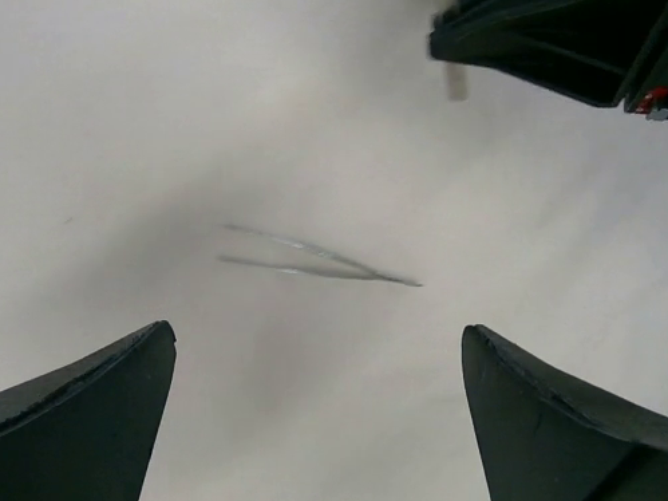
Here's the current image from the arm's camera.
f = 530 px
Estimate the distance between the camera and the spot at x=416, y=299.
Options: 367 mm | 256 mm
367 mm
I'm trying to tell which is farther from the camera, the spot at x=565, y=389 or the spot at x=451, y=146.
Options: the spot at x=451, y=146 | the spot at x=565, y=389
the spot at x=451, y=146
The spot at x=216, y=440 closer than 400 mm to the lens?
Options: No | Yes
Yes
The spot at x=83, y=42 closer than 100 mm to the lens?
Options: Yes | No
No
Less than 100 mm between the lens and the spot at x=105, y=119?
Options: No | Yes
No
Compute the depth of the spot at x=259, y=34 in camera coordinates.
Options: 156 mm | 1486 mm | 331 mm | 702 mm
331 mm
What is the direct line distance between the spot at x=565, y=389 and the spot at x=416, y=299?
Options: 2083 mm | 1060 mm | 274 mm | 539 mm
274 mm
Now find how far the spot at x=451, y=146 is from the spot at x=259, y=34.
Options: 82 mm | 150 mm | 275 mm | 503 mm
150 mm
